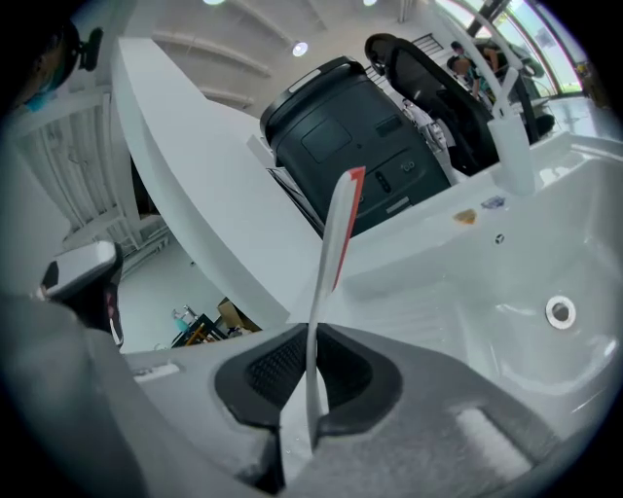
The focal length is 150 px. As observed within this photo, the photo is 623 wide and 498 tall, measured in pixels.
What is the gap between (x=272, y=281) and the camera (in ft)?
0.851

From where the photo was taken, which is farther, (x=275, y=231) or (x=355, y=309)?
(x=275, y=231)

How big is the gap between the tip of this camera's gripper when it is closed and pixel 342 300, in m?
0.173

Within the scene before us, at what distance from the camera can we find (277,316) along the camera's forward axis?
0.291 meters

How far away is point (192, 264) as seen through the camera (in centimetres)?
296.8

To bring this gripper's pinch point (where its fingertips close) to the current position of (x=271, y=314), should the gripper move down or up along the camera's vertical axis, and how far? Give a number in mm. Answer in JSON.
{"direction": "down", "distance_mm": 92}

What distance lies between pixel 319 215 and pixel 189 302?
3.723 m

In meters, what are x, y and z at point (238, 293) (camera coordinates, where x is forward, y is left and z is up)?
(0.310, 0.172, -0.103)

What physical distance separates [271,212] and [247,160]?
0.167 meters

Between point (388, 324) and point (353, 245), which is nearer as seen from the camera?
point (388, 324)

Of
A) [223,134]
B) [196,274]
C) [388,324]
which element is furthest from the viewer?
[196,274]

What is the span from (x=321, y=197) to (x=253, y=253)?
39.5 cm

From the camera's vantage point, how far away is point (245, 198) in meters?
0.285

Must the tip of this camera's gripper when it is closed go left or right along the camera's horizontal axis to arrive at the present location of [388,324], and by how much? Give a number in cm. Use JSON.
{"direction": "right", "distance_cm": 12.4}

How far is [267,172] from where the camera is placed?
1.220 feet

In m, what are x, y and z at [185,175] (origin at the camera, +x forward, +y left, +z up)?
(0.198, 0.228, 0.131)

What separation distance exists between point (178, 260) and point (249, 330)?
3220 mm

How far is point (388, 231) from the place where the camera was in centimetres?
27.4

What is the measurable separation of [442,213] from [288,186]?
3.200ft

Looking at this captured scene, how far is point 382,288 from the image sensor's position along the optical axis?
239 millimetres

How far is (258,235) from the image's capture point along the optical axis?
0.904 feet

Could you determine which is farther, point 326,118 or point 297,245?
point 326,118

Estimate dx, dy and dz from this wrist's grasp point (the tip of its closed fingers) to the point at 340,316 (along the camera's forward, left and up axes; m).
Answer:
(0.135, -0.055, -0.066)

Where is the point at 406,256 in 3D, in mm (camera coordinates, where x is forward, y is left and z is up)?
(208, -146, -12)

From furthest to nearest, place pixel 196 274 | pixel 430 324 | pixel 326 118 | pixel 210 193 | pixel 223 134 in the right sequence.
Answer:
pixel 196 274 → pixel 326 118 → pixel 223 134 → pixel 210 193 → pixel 430 324

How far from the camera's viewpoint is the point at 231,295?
0.337 m

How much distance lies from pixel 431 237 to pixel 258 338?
0.840ft
